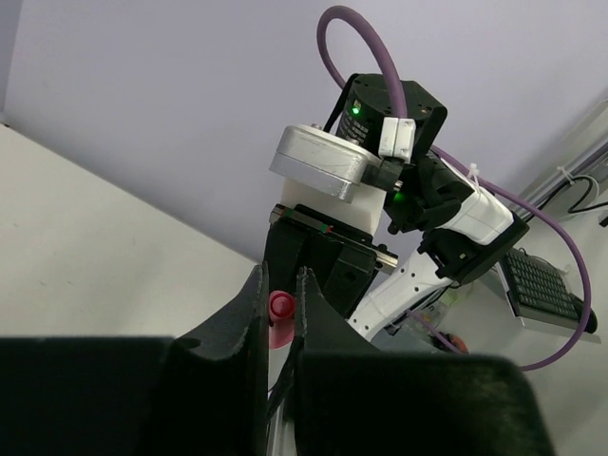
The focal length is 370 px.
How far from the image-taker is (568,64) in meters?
0.673

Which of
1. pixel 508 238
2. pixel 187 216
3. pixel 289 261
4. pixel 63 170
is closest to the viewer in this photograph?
pixel 289 261

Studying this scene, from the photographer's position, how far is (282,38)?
663 mm

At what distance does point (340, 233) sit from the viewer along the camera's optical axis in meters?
0.218

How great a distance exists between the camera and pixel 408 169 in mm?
292

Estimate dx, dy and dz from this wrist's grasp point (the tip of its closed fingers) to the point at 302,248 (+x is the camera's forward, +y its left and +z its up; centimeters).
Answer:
(6.0, -0.6, 0.8)

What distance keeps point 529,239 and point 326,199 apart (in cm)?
88.4

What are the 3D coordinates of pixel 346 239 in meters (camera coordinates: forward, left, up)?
(0.213, -0.025, -0.005)

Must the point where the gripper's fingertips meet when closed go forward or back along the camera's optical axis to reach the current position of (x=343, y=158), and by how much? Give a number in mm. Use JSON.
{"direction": "forward", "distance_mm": 19}

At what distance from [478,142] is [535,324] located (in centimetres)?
37.1

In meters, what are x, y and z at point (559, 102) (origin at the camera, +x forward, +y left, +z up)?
(0.708, -0.494, 0.247)

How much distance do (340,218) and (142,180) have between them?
72.0 centimetres

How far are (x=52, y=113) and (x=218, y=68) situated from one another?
36.2cm

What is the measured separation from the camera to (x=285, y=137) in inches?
6.80

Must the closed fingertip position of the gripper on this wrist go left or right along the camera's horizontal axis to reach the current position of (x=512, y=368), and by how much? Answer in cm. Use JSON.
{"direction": "right", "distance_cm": 2.5}

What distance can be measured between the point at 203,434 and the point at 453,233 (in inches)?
20.32

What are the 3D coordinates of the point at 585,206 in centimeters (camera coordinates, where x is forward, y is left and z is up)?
(72.5, -55.8, 4.7)

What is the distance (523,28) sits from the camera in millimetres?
645

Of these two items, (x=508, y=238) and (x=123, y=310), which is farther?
(x=123, y=310)

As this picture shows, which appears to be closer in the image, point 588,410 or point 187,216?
point 187,216

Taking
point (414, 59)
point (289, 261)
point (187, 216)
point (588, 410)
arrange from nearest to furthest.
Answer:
point (289, 261) < point (414, 59) < point (187, 216) < point (588, 410)

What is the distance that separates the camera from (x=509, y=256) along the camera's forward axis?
2.446ft

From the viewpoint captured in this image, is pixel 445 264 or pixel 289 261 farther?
pixel 445 264

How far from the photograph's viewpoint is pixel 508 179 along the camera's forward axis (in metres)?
0.792

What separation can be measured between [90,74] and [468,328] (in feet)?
3.661

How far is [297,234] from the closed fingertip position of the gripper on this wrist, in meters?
0.064

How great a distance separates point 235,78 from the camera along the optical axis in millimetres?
702
